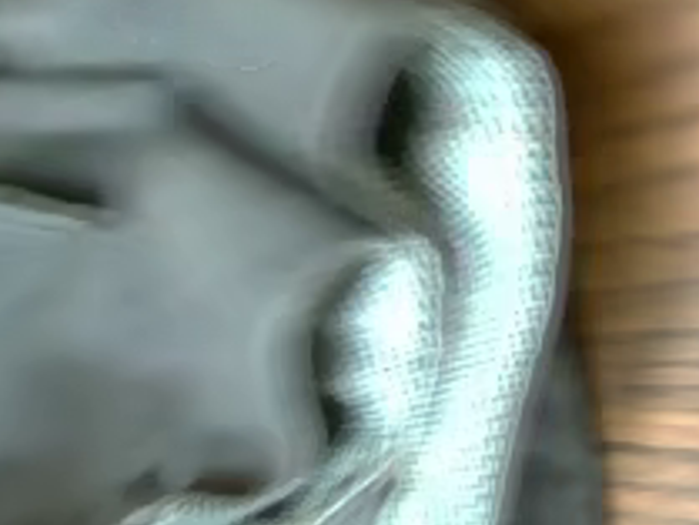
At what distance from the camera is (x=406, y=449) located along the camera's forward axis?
194 mm

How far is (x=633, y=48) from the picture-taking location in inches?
7.00

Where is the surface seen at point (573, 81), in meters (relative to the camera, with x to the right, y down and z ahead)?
(0.037, -0.030, 0.185)

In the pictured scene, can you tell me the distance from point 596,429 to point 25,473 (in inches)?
6.11

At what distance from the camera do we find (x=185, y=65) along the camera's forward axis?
0.21 meters

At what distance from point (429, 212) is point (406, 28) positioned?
0.101 ft

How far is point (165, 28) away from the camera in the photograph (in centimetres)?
20.7

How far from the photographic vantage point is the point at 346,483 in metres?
0.20

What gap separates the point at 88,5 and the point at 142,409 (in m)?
0.09

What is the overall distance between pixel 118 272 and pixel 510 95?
10.5 cm

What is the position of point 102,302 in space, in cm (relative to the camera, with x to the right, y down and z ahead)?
(-5.7, 0.9, 24.5)

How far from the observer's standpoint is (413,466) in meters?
0.20

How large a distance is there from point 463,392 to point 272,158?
5.5cm

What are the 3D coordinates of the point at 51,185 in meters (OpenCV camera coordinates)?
(-0.068, -0.018, 0.245)

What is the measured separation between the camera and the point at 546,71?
185 mm

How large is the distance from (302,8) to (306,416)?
74 millimetres

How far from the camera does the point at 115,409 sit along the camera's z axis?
10.08 inches

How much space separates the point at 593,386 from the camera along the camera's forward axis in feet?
0.65
